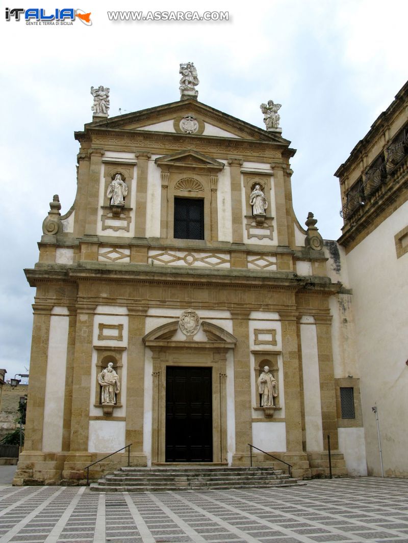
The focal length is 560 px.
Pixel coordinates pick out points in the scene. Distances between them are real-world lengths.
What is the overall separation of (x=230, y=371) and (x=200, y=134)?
342 inches

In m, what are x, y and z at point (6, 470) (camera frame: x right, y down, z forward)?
(-9.06, 9.15, 25.50)

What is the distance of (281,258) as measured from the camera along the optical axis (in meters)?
19.1

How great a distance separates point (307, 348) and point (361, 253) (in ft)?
12.8

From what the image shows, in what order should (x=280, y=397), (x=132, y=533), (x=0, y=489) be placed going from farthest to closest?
(x=280, y=397)
(x=0, y=489)
(x=132, y=533)

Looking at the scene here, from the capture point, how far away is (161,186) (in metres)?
19.3

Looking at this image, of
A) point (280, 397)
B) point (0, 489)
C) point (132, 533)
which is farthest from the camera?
point (280, 397)

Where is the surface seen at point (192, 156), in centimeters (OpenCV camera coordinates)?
(-41, -409, 1973)

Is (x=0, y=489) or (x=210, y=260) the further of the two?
(x=210, y=260)

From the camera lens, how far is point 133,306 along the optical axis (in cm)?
1759

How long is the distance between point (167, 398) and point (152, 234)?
214 inches

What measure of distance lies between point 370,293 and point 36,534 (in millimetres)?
13623

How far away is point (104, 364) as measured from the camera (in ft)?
55.9

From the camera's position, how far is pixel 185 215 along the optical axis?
19469 millimetres

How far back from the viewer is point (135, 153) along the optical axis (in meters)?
19.5

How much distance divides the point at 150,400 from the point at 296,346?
5008 mm

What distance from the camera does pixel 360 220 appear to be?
19.2 m

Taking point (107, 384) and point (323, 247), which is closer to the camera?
point (107, 384)

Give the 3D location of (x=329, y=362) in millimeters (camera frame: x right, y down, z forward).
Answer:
(4226, 3060, 18656)

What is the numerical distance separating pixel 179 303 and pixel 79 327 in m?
3.22

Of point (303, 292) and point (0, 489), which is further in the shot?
point (303, 292)

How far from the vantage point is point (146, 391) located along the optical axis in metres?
16.9

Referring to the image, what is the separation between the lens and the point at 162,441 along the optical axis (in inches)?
650
